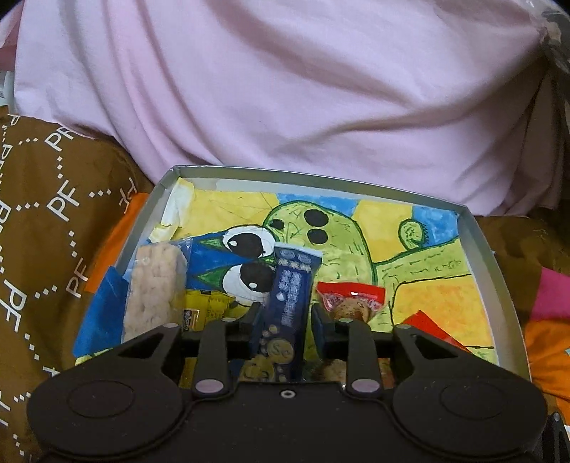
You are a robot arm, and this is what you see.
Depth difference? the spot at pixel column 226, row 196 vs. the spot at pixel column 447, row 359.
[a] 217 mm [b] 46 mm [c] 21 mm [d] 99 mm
a
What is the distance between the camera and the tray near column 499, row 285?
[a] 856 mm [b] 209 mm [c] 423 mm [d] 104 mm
b
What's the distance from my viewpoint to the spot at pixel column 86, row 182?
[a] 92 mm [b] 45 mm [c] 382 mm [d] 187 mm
d
